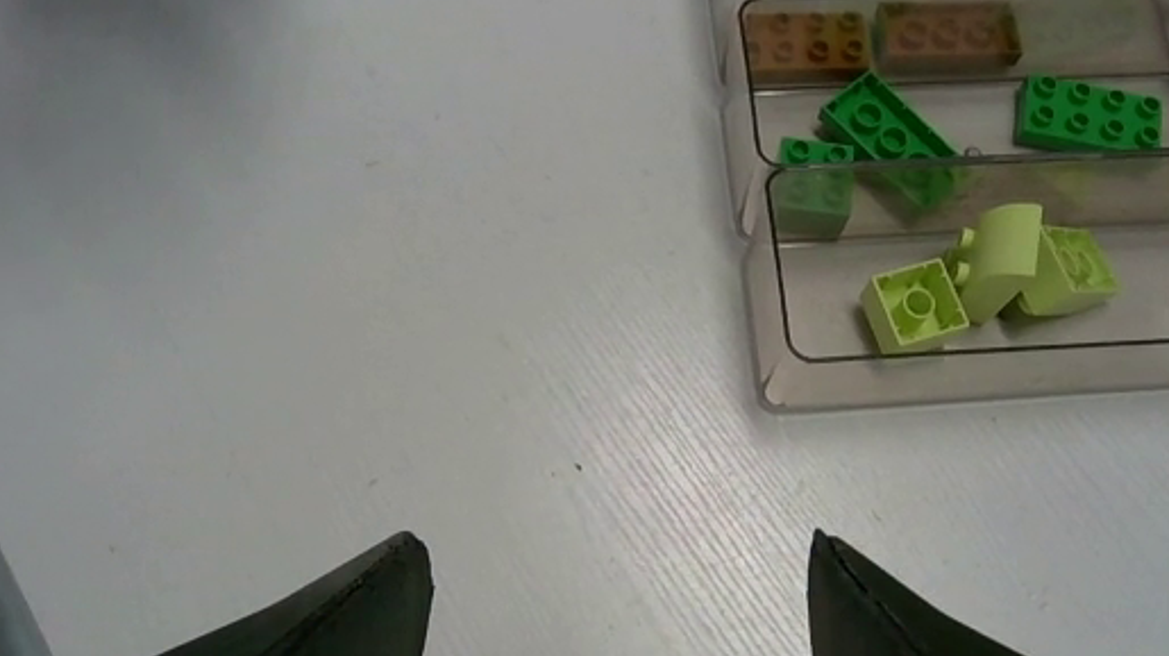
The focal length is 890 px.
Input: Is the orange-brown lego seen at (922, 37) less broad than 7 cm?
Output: Yes
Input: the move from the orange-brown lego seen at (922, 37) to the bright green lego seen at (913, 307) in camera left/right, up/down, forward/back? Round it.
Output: Left 1 cm / down 13 cm / back 3 cm
